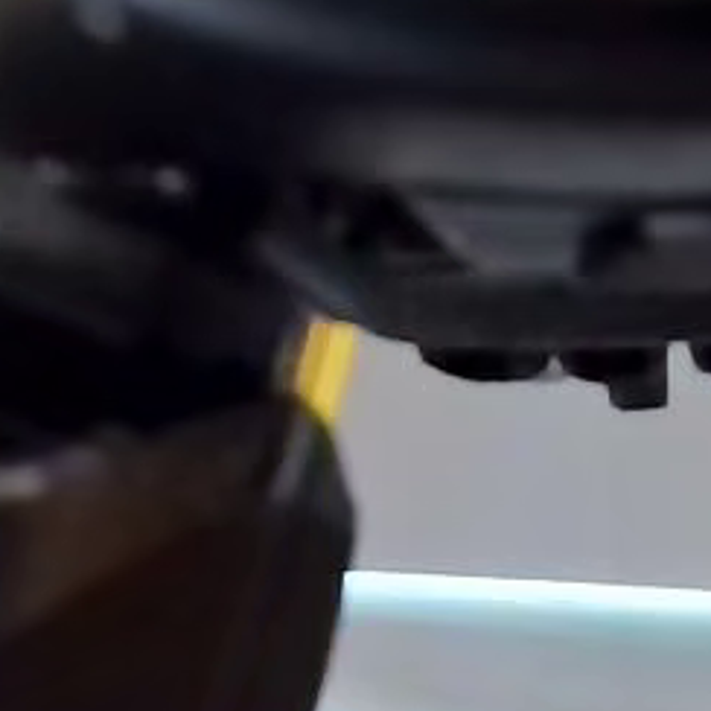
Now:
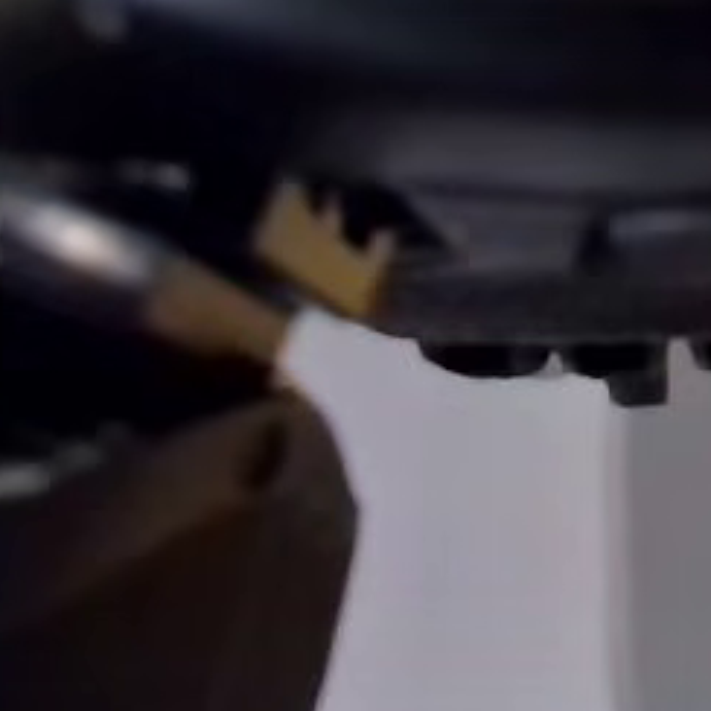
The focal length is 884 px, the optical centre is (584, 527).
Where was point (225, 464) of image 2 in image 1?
on the gripper
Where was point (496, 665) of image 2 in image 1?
[689, 487]
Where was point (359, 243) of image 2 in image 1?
on the gripper
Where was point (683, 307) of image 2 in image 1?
on the gripper
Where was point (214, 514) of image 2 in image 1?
on the gripper
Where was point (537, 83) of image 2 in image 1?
on the gripper
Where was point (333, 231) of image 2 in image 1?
on the gripper
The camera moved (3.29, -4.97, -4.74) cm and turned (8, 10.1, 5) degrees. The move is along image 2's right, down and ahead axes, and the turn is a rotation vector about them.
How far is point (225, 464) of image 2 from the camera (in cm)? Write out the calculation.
Match in image 1: it moves with the camera, so can't triangulate
Depth ~ 6.1 cm
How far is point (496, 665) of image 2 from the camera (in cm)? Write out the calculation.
Match in image 1: (689, 487)
Lens distortion: small
With the camera's turn undone = (689, 487) rotated by (-8, -10.1, -5) degrees = (534, 609)
Shift in y = 609 - 665 = -56 px
Pixels from centre = 609 - 527 = 82 px
Depth = (focal length * move down - pixels from centre * move ahead) / shift = (884 * (-4.97) - 82 * (-4.74)) / (-56) = (-4393.48 - (-388.68)) / (-56) = -4004.8 / (-56) = 71.5 cm
